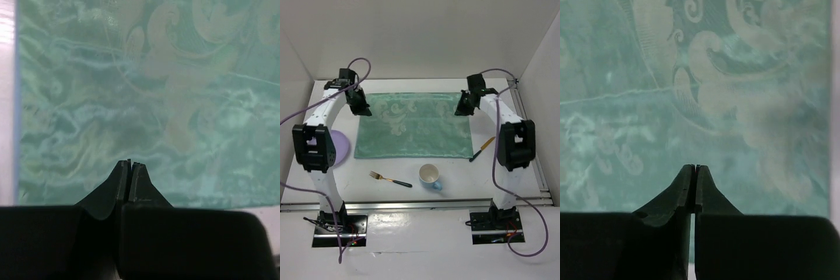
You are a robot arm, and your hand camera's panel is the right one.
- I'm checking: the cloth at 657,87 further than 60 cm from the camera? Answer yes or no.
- No.
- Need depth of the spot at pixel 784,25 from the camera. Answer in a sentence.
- Measured from the camera, the spot at pixel 784,25 is 18.2 cm away.
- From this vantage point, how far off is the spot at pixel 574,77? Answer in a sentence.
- Relative to the camera, the spot at pixel 574,77 sits at a depth of 28.3 cm.
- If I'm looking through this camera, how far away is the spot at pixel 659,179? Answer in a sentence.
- From the viewpoint of this photo, the spot at pixel 659,179 is 28.7 cm away.
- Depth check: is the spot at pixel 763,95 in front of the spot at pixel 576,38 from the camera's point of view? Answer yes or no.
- Yes.
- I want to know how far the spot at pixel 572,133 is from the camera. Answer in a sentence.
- Judging by eye, the spot at pixel 572,133 is 31.7 cm from the camera.
